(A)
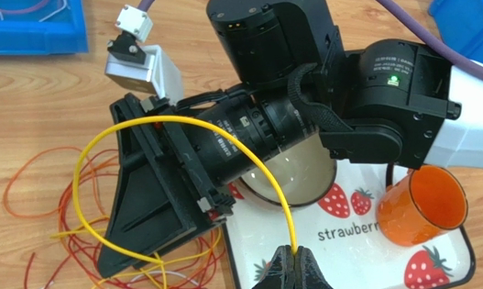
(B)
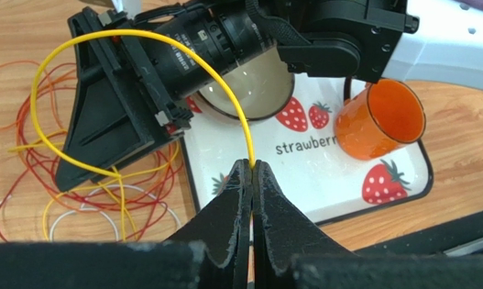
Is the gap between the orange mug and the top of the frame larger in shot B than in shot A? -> No.
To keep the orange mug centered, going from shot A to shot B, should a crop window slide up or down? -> Up.
